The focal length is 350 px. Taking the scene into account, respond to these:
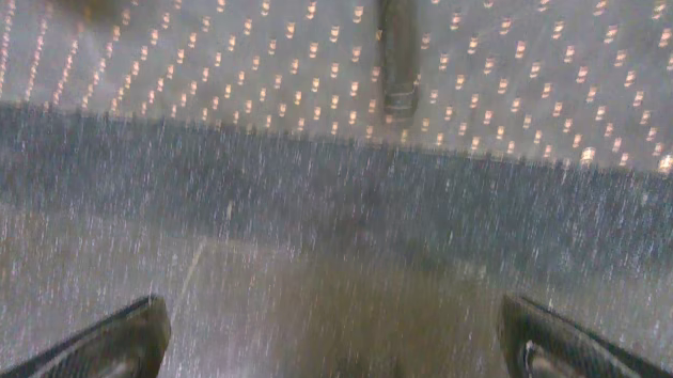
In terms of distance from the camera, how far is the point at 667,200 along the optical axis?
0.234m

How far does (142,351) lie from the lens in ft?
0.272

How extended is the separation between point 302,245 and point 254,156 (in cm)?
7.9

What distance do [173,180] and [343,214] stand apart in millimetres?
128

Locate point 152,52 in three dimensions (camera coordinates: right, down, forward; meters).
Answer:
(-0.123, -0.091, 0.232)

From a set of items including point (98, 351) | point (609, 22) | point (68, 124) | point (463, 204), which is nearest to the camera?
point (98, 351)

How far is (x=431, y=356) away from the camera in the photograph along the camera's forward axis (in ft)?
0.659

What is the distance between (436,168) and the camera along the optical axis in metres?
0.251

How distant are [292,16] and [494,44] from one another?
0.380 feet

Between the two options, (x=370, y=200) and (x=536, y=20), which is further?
(x=370, y=200)

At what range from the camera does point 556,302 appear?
0.691ft

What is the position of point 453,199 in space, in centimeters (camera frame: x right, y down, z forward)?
(8.0, 0.7, 24.1)

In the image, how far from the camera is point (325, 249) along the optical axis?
0.230 meters

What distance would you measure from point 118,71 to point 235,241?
0.486 ft

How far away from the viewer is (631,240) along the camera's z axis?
0.224m

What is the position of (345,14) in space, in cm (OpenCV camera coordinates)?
(0.5, -10.0, 20.1)

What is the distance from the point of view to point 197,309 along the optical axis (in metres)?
0.216

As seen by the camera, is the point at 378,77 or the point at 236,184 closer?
the point at 378,77

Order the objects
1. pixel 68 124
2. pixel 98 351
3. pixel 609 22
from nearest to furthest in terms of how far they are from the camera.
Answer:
pixel 98 351 → pixel 609 22 → pixel 68 124

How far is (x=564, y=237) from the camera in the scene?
0.744 feet

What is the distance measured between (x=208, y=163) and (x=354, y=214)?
11.6 centimetres

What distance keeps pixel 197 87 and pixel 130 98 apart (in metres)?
0.063

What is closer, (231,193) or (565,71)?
(565,71)
